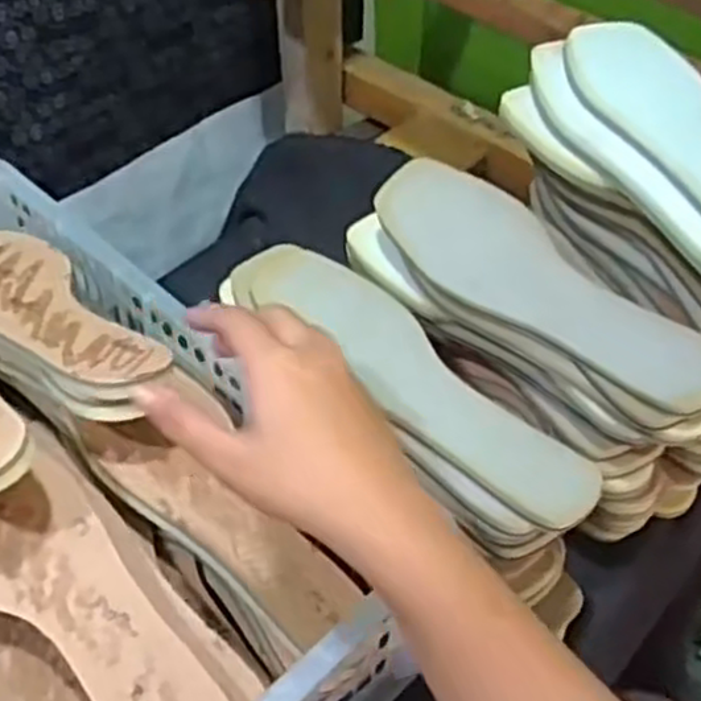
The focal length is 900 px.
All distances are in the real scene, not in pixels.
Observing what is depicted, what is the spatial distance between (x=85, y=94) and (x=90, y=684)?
2.009 feet

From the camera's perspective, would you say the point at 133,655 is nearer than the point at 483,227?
Yes

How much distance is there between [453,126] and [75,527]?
2.075ft

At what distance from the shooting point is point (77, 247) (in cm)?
59.9

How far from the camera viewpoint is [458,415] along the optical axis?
1.562 feet

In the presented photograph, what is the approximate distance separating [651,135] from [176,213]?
24.51 inches

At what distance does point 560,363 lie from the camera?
1.666 feet

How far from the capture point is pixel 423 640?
0.360 meters

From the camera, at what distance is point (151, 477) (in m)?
0.491

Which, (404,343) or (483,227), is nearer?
(404,343)

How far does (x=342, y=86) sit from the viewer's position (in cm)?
103.1

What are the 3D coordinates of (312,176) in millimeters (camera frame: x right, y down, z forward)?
(-33, -162, 868)

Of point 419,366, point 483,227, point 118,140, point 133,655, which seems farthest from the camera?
point 118,140

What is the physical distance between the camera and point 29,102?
0.834 m

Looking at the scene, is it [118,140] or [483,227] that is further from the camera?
[118,140]

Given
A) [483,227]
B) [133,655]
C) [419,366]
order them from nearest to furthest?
[133,655] < [419,366] < [483,227]

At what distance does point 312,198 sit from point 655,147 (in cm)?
36.6

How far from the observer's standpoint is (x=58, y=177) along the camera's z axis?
2.949 ft

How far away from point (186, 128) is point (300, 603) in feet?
2.164

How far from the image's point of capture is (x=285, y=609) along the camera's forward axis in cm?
47.4

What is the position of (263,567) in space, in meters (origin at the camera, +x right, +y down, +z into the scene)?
(-0.046, 0.118, 0.481)

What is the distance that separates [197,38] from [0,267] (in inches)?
18.39

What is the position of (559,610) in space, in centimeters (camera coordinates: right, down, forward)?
(13.1, 16.3, 54.0)
